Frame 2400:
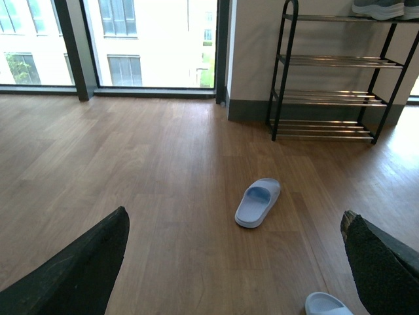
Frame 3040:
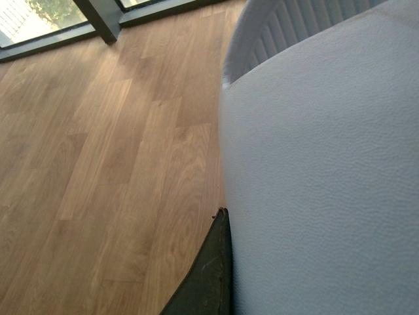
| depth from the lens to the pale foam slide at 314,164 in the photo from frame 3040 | 61 millimeters |
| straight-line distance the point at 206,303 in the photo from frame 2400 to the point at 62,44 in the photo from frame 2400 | 1921 millimeters |
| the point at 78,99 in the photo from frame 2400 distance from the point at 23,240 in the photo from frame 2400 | 1182 millimeters |
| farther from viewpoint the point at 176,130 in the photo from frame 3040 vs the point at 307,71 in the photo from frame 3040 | The point at 176,130 in the photo from frame 3040 |
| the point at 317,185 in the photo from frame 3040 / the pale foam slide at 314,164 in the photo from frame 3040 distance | 5 millimeters |
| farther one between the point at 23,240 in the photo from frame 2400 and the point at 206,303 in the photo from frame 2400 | The point at 23,240 in the photo from frame 2400 |
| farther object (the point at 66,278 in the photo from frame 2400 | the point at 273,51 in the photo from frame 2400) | The point at 273,51 in the photo from frame 2400 |
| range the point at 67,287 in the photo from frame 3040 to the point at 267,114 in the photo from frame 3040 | 710 millimeters |
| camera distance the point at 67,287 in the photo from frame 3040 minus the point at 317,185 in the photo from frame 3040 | 547 millimeters |
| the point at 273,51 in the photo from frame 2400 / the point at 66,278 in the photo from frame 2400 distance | 1321 millimeters |
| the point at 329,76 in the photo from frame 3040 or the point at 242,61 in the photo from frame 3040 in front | The point at 329,76 in the photo from frame 3040 |
